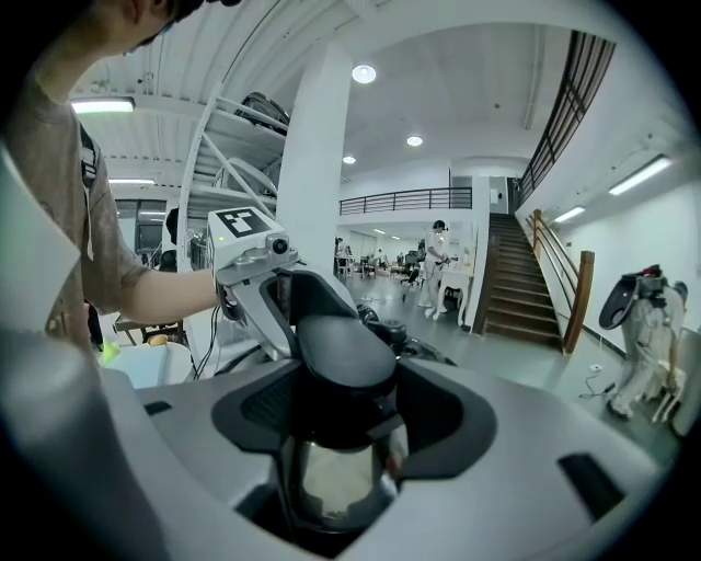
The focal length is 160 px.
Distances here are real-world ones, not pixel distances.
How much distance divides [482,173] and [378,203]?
4.381 meters

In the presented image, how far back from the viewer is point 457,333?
1.898 metres

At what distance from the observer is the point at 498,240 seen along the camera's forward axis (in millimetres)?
1605

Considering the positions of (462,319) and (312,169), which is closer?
(312,169)

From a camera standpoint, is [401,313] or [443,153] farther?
[443,153]

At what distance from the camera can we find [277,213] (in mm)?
780

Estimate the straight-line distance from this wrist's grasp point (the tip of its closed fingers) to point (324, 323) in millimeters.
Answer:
33

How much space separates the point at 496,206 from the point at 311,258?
7435 mm

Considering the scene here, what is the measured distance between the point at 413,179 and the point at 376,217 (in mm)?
2193

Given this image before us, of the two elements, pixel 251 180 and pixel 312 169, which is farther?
pixel 251 180

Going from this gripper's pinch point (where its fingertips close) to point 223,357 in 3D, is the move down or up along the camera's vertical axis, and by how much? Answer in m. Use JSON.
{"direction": "down", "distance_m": 0.400}

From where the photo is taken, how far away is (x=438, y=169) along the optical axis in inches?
208.85

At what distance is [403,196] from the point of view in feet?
19.739

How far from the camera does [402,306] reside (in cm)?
298.4

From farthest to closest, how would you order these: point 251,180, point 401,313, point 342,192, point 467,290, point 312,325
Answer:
point 342,192
point 401,313
point 467,290
point 251,180
point 312,325

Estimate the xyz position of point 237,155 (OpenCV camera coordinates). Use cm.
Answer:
(-82.9, -88.9, 90.7)

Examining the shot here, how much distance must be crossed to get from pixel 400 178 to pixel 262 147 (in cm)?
662.9

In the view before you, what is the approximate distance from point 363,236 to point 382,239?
2.977 ft

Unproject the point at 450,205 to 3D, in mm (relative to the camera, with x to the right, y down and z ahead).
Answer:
(3722, -2612, 5283)

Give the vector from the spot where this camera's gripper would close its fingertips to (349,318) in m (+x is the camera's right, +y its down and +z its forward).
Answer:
(0.007, -0.014, 0.043)

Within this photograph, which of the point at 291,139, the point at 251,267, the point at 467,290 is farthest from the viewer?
the point at 467,290

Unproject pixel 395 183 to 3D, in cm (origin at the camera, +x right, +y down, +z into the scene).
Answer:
(189.4, -382.2, 616.8)

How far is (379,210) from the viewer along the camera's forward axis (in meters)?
6.616

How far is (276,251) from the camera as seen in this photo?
0.583 ft

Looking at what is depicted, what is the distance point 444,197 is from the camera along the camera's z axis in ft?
17.616

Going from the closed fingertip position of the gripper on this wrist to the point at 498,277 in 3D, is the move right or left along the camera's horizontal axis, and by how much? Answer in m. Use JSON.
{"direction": "right", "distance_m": 2.672}

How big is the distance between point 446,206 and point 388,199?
2.299 meters
